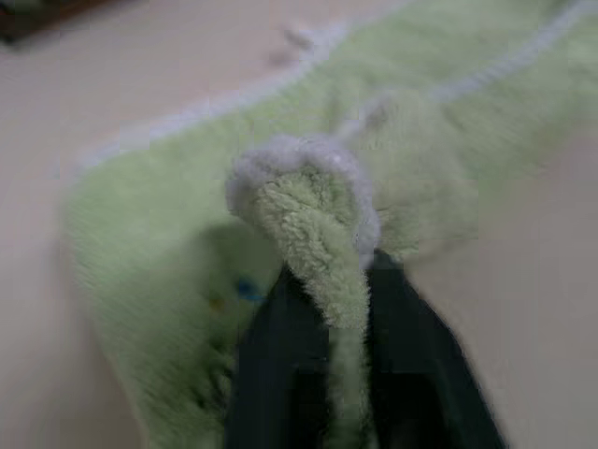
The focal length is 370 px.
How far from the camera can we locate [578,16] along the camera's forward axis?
0.242 metres

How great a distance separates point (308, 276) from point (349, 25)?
0.269 metres

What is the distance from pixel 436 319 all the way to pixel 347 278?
0.67 inches

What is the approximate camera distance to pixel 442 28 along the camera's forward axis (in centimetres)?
25.4

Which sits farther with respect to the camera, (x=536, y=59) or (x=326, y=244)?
(x=536, y=59)

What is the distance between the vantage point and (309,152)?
0.240 ft

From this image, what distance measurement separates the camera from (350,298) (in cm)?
6.3

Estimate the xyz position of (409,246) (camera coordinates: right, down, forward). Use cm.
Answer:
(3.3, 0.6, 11.0)

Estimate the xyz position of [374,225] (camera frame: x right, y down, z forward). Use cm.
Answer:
(1.5, 0.0, 7.5)

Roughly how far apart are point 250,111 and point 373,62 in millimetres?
90

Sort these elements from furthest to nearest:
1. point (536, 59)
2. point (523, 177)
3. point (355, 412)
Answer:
point (536, 59), point (523, 177), point (355, 412)

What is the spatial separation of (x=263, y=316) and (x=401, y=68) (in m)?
0.207

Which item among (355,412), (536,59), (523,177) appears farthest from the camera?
(536,59)

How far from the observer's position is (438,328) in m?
0.062

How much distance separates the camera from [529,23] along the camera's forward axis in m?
0.243

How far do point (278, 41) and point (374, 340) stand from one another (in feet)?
0.912

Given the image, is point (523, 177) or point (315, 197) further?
point (523, 177)

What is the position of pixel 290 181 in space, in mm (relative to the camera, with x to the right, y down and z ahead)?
(-2, -9, 72)

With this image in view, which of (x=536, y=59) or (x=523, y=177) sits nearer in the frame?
(x=523, y=177)

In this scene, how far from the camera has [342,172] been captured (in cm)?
7.2

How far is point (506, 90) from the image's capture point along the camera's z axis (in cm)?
18.8

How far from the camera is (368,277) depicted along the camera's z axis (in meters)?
0.069
